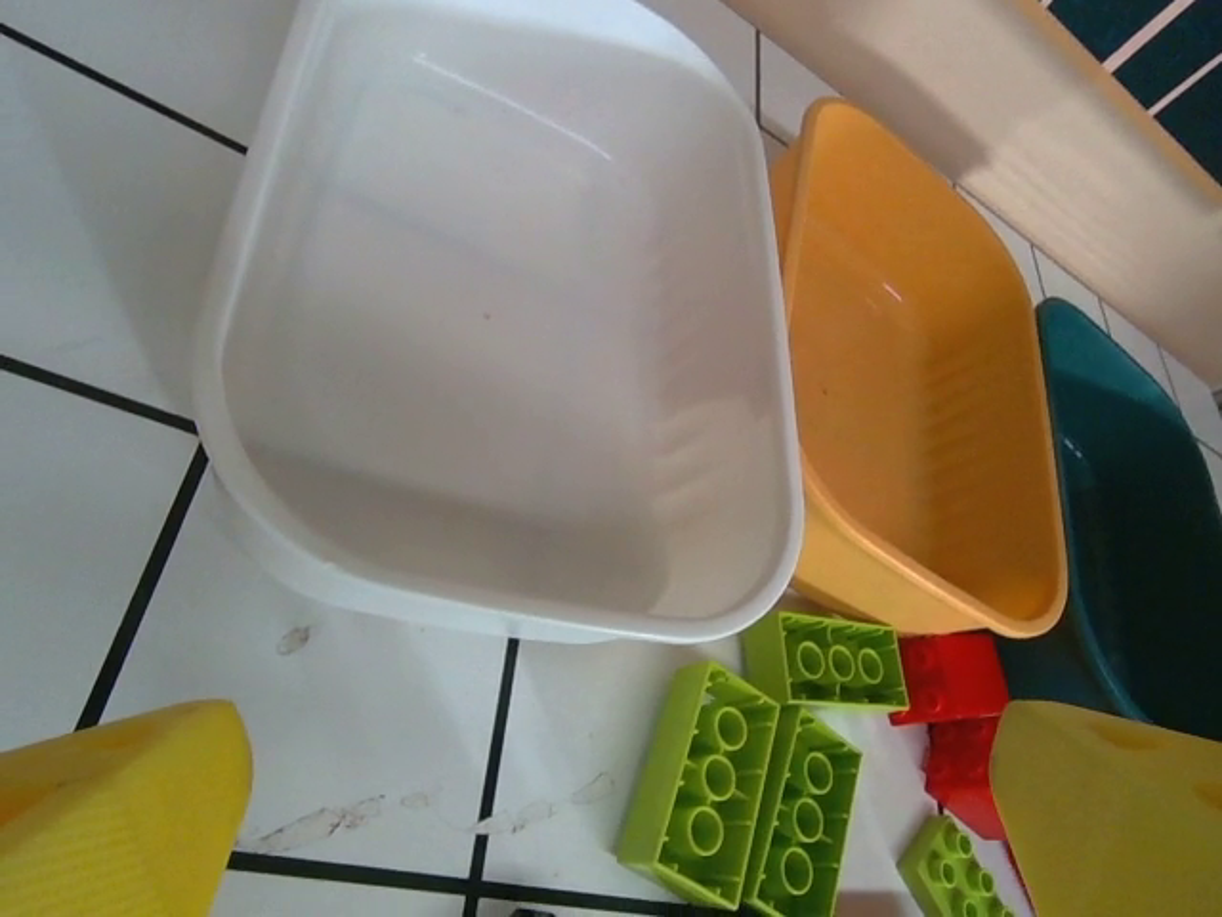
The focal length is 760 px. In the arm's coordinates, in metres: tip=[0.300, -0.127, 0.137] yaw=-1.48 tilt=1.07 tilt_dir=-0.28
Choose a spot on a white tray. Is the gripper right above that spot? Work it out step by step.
White tray: pixel (497, 325)
Spot straight below the gripper: (327, 800)
Error right in the image ≈ 0.030 m
Error up in the image ≈ 0.157 m
Image right, in the arm's axes = (cos(yaw), sin(yaw)) = (cos(-1.48), sin(-1.48)) = (0.091, -0.996)
Image up, in the arm's axes = (-sin(yaw), cos(yaw)) = (0.996, 0.091)
Move = error right × image right + error up × image up = 0.030 × (0.091, -0.996) + 0.157 × (0.996, 0.091) = (0.159, -0.016) m
New position = tip + move = (0.300, -0.127) + (0.159, -0.016) = (0.459, -0.143) m
Length of the move = √(0.159² + (-0.016)²) = 0.160 m
Lined up (within 0.02 m)? 0.160 ≥ 0.02, so no
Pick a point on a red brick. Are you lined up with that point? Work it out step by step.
Red brick: pixel (949, 679)
Spot straight below the gripper: (327, 800)
Error right in the image ≈ 0.221 m
Error up in the image ≈ 0.051 m
Image right, in the arm's axes = (cos(yaw), sin(yaw)) = (cos(-1.48), sin(-1.48)) = (0.091, -0.996)
Image up, in the arm's axes = (-sin(yaw), cos(yaw)) = (0.996, 0.091)
Move = error right × image right + error up × image up = 0.221 × (0.091, -0.996) + 0.051 × (0.996, 0.091) = (0.071, -0.215) m
New position = tip + move = (0.300, -0.127) + (0.071, -0.215) = (0.371, -0.342) m
Length of the move = √(0.071² + (-0.215)²) = 0.226 m
Lined up (within 0.02 m)? 0.226 ≥ 0.02, so no
